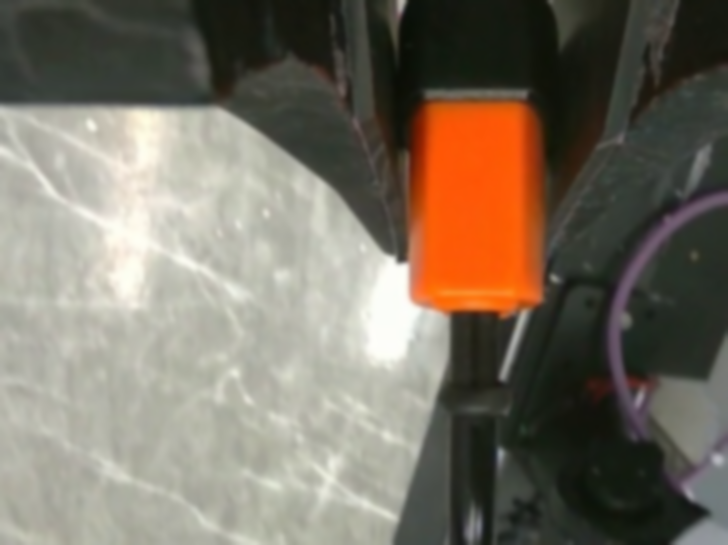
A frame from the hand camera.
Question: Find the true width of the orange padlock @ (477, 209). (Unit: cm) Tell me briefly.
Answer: The true width of the orange padlock @ (477, 209) is 1.8 cm.

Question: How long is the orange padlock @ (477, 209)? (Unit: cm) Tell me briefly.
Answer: Along its longest axis, the orange padlock @ (477, 209) measures 2.7 cm.

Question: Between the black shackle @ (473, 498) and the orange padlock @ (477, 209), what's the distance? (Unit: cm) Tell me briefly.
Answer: The black shackle @ (473, 498) and the orange padlock @ (477, 209) sit about 4.3 cm from each other.

